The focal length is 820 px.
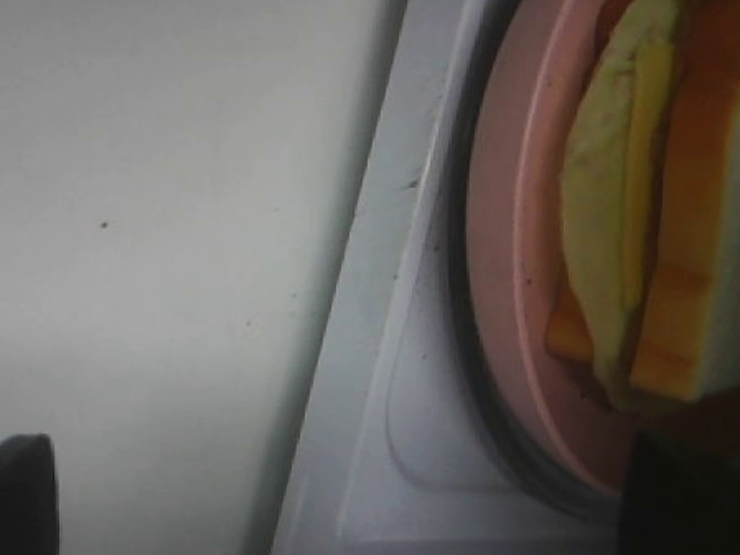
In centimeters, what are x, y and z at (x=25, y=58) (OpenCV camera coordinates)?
(-9.1, -5.8, 21.7)

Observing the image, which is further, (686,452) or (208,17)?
(208,17)

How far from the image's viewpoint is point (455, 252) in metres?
0.254

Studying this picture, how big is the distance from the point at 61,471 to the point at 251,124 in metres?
0.119

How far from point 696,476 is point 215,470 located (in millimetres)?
193

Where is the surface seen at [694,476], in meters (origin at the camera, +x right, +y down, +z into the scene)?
(0.039, 0.024, 0.103)

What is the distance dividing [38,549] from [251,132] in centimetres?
17.3

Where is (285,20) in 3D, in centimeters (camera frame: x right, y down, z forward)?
(-2.7, -8.2, 26.4)

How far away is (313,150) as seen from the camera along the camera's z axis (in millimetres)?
276

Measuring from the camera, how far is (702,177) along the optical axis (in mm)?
255

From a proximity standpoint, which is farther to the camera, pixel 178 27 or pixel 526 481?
pixel 526 481

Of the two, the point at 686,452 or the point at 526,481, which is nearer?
the point at 686,452

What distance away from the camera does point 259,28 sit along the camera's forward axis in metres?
0.258

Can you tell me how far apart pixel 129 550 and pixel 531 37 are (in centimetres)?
19.2

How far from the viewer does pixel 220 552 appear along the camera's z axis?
27.4cm

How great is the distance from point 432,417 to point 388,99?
102 mm

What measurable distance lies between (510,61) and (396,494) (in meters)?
0.133

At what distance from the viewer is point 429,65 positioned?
25.3 cm

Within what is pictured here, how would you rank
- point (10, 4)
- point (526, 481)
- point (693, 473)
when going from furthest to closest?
point (526, 481), point (10, 4), point (693, 473)

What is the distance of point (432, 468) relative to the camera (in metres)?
0.265

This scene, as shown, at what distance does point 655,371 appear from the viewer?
0.265m

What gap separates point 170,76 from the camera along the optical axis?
0.794 ft

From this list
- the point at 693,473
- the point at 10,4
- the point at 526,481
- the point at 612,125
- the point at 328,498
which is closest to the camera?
the point at 693,473
